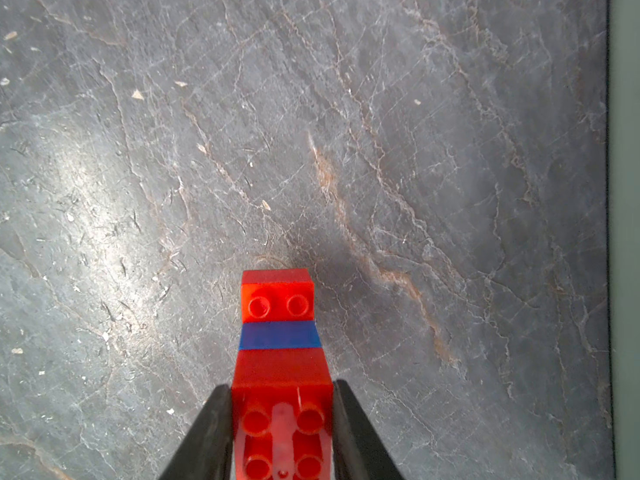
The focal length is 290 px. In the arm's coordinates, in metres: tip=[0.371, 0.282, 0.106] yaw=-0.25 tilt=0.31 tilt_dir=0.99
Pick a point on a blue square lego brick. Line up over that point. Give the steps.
Blue square lego brick: at (261, 335)
Spot straight below the gripper: (282, 409)
Gap right in the picture ≈ -0.006 m
Gap up in the picture ≈ 0.014 m
Picture right, in the arm's axes = (cos(yaw), sin(yaw)) = (cos(-0.25), sin(-0.25)) = (0.969, -0.247)
Picture up, in the arm's axes = (-sin(yaw), cos(yaw)) = (0.247, 0.969)
Move = gap right × picture right + gap up × picture up = -0.006 × (0.969, -0.247) + 0.014 × (0.247, 0.969) = (-0.002, 0.015) m
Goal = tip + move = (0.371, 0.282) + (-0.002, 0.015) = (0.369, 0.297) m
Distance to move = √((-0.002)² + 0.015²) = 0.015 m
Lined up to begin with (within 0.02 m)? 0.015 < 0.02, so yes
